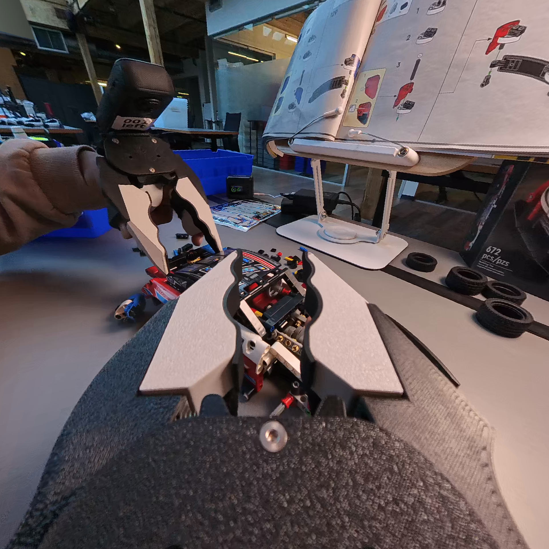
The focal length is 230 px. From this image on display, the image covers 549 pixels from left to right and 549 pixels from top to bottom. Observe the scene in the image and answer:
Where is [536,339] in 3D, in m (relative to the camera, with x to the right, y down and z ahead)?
(0.286, 0.071, 0.253)

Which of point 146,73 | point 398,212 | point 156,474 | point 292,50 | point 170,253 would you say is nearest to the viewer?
point 156,474

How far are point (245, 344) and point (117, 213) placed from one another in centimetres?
18.9

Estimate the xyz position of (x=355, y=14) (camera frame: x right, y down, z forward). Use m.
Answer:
(0.109, -0.351, 0.312)

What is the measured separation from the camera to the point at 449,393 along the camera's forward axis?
0.202ft

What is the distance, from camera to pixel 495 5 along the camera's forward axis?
241mm

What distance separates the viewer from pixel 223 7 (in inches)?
169.15

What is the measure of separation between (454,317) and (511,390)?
0.09 meters

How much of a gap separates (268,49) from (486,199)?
560.3 cm

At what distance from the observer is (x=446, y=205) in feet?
10.51

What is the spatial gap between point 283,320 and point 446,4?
0.40 meters

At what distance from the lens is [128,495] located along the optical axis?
4.1cm

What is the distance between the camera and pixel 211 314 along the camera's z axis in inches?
3.38

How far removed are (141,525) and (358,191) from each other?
13.569 feet

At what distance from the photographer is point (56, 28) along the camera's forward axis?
4940mm

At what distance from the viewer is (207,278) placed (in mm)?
106

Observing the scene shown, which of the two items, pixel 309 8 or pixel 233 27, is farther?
pixel 233 27

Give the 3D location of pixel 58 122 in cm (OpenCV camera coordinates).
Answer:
(-202.3, -141.8, 215.9)

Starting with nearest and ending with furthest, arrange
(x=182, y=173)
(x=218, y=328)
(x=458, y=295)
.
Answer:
1. (x=218, y=328)
2. (x=182, y=173)
3. (x=458, y=295)

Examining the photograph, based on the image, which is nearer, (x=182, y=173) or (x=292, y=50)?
(x=182, y=173)

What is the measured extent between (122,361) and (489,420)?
25.6 cm

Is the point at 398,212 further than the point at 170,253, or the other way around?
the point at 398,212

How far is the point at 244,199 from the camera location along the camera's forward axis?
2.210 ft
